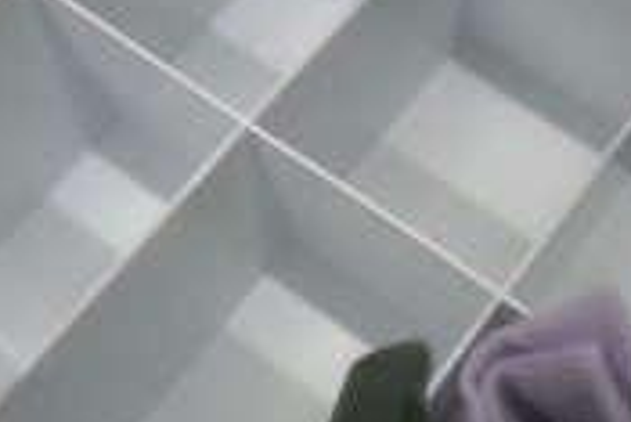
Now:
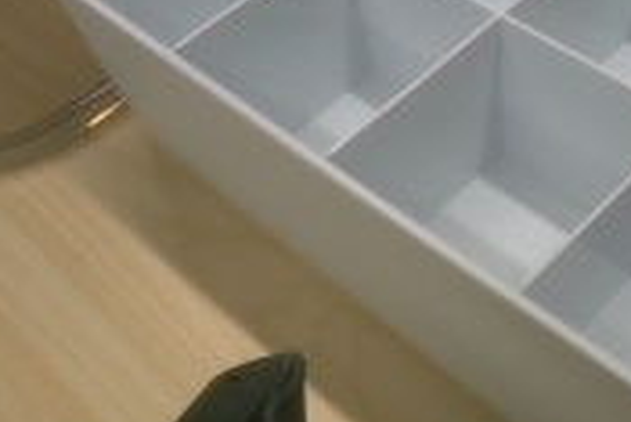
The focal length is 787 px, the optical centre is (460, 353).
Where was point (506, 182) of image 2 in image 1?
[119, 152]
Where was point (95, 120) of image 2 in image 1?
out of view
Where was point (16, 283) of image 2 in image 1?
out of view
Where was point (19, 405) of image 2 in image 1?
out of view
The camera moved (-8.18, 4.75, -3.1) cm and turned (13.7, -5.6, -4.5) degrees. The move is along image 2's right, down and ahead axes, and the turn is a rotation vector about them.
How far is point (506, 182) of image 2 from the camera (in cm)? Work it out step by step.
Same point in image 1: (119, 152)
Lens distortion: small
With the camera's turn undone = (119, 152) rotated by (-13.7, 5.6, 4.5) degrees = (225, 327)
Disparity in x = 225 - 506 = -281 px
Pixels from centre = 225 - 460 = -235 px
Depth = (focal length * move right - pixels from centre * move ahead) / disparity = (787 * (-8.18) - (-235) * (-3.1)) / (-281) = (-6437.66 - 728.5) / (-281) = -7166.16 / (-281) = 25.5 cm
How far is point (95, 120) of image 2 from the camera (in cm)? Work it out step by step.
Same point in image 1: out of view, so can't triangulate
Estimated depth: about 27.7 cm
